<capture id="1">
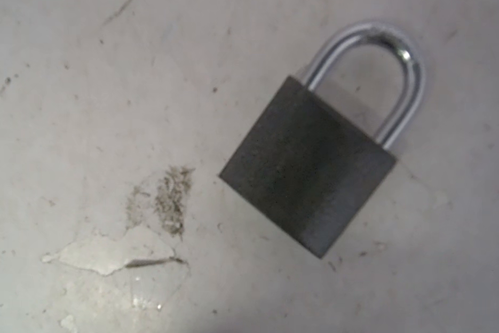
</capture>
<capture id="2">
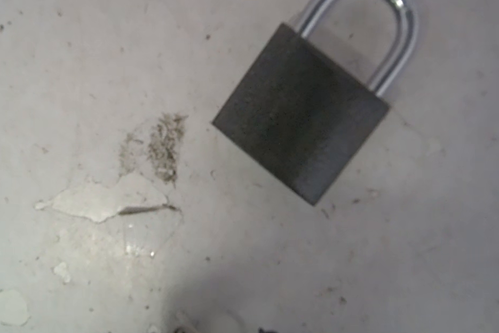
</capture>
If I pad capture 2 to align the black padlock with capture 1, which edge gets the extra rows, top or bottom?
top
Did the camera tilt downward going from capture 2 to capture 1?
no
